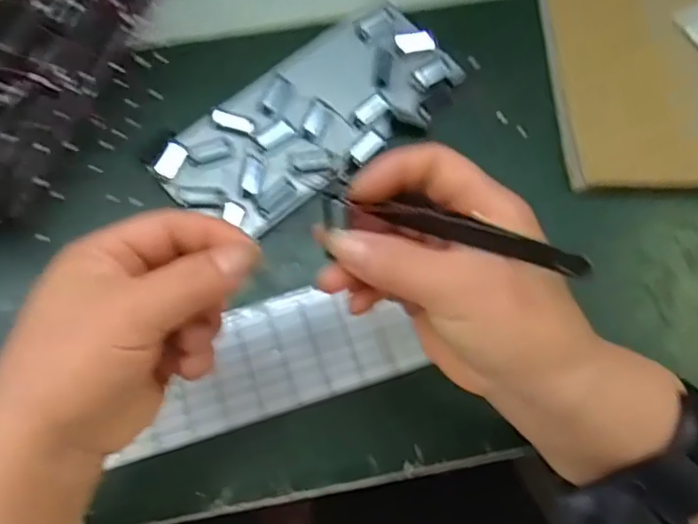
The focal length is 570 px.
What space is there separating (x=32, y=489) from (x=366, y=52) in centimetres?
31.4

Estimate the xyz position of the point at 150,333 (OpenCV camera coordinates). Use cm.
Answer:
(-7.2, 2.6, 19.7)

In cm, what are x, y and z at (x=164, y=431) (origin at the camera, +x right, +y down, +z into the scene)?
(-9.9, 9.1, 29.0)

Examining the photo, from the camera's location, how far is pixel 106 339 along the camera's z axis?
0.615 ft

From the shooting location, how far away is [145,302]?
199 millimetres

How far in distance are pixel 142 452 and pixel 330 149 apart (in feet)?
0.673

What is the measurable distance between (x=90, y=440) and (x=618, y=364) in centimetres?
21.0

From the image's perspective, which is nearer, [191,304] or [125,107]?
[191,304]

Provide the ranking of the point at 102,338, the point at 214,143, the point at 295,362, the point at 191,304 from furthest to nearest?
the point at 214,143 → the point at 295,362 → the point at 191,304 → the point at 102,338

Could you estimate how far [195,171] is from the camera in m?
0.336

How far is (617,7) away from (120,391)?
38.3 cm

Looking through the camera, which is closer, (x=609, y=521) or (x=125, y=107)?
(x=609, y=521)

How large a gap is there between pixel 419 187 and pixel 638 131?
21.4cm

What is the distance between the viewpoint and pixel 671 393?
24.3 cm

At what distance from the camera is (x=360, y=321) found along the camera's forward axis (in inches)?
12.74

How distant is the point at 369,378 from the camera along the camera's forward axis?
31.5cm

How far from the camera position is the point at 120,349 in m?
0.189

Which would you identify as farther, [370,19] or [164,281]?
[370,19]

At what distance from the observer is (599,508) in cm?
21.9

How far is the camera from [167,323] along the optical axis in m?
0.202

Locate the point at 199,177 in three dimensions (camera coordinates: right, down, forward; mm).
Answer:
(-91, -51, 335)

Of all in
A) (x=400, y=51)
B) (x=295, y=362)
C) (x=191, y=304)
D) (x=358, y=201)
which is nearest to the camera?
(x=191, y=304)
